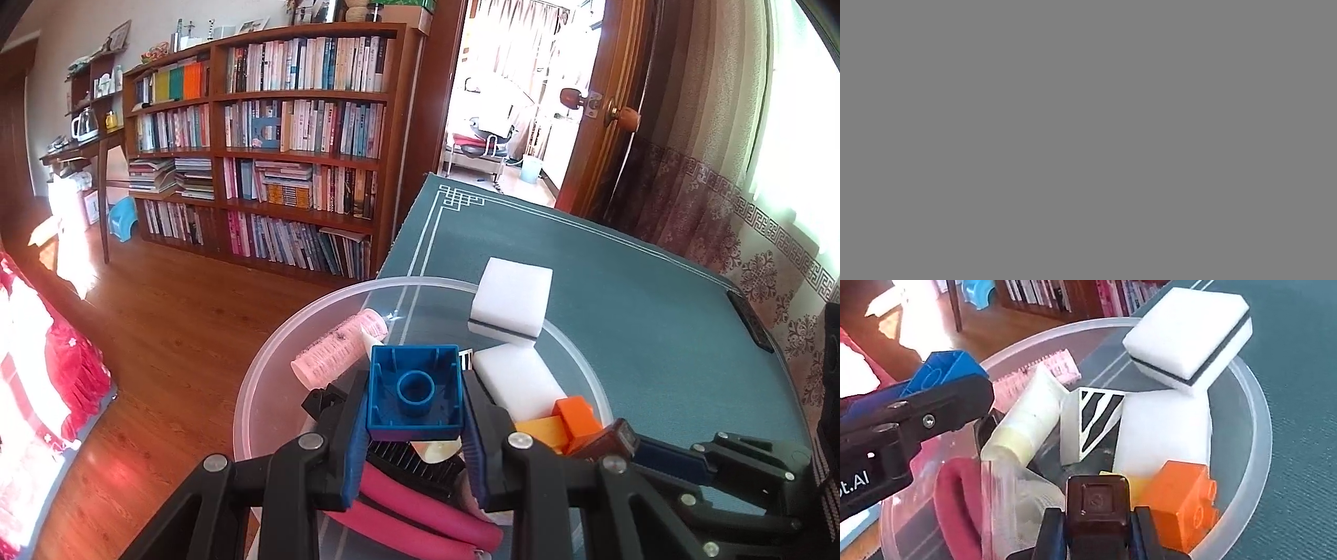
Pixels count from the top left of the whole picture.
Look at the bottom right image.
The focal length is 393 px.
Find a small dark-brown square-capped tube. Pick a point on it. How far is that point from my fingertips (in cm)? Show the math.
Where the fingertips would meet: at (1095, 527), depth ≈ 12.9 cm
Small dark-brown square-capped tube: at (1097, 519), depth ≈ 11.3 cm
Forward = object depth - fingertip depth = 11.3 - 12.9 = -1.6 cm
Right of the fingertips ≈ 0.0 cm
Down from the fingertips ≈ -0.7 cm
Distance = sqrt(forward^2 + right^2 + down^2) = sqrt((-1.6)^2 + 0.0^2 + (-0.7)^2) = 1.7 cm
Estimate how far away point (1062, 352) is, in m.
0.28
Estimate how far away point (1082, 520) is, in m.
0.11
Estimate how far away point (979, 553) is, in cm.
18.4
